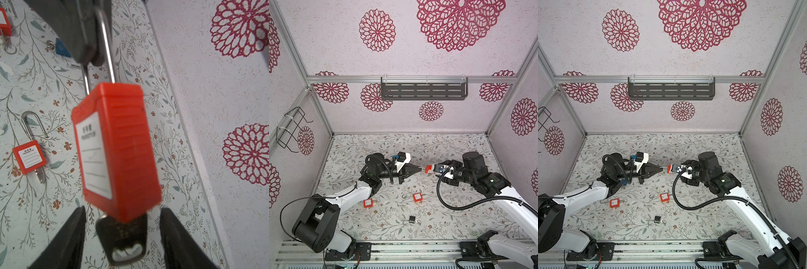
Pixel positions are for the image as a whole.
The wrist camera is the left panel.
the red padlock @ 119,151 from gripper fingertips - 60 millimetres
